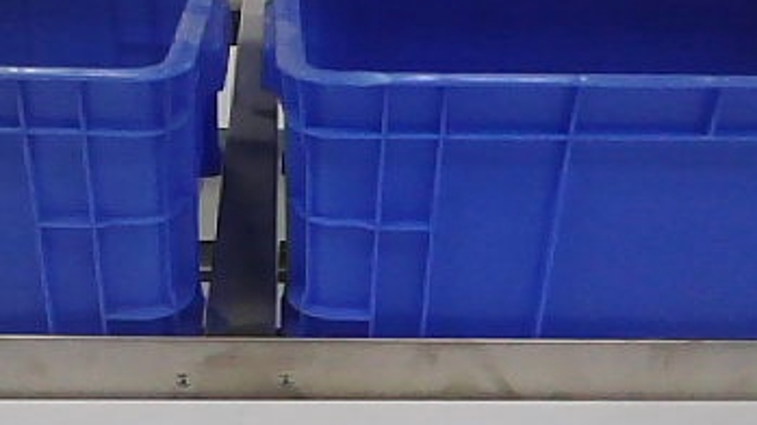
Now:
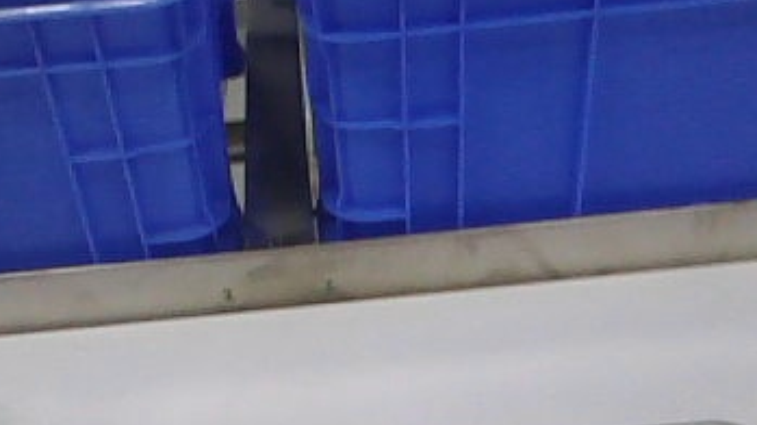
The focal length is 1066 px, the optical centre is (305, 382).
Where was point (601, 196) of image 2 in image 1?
[562, 320]
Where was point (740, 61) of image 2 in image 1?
[706, 202]
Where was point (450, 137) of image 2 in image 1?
[420, 244]
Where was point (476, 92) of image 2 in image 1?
[449, 203]
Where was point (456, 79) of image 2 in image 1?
[431, 188]
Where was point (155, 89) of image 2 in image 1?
[132, 165]
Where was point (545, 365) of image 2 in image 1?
out of view
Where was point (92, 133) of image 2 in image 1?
[63, 201]
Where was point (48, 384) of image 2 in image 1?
out of view
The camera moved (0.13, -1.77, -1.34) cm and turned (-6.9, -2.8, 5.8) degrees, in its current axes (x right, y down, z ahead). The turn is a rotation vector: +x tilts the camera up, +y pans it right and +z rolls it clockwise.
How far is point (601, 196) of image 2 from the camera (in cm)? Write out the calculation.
In image 1: (562, 320)
Lens distortion: small
With the camera's turn undone = (562, 320) rotated by (6.9, 2.8, -5.8) degrees = (608, 159)
Disparity in y = 159 - 196 = -37 px
Pixels from centre = 159 - 382 = -223 px
Depth = (focal length * move down - pixels from centre * move ahead) / disparity = (1066 * (-1.77) - (-223) * (-1.34)) / (-37) = (-1886.82 - 298.82) / (-37) = -2185.64 / (-37) = 59.1 cm
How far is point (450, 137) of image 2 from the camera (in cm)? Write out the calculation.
In image 1: (420, 244)
Lens distortion: small
With the camera's turn undone = (420, 244) rotated by (6.9, 2.8, -5.8) degrees = (455, 96)
Disparity in y = 96 - 137 = -41 px
Pixels from centre = 96 - 382 = -286 px
Depth = (focal length * move down - pixels from centre * move ahead) / disparity = (1066 * (-1.77) - (-286) * (-1.34)) / (-41) = (-1886.82 - 383.24) / (-41) = -2270.06 / (-41) = 55.4 cm
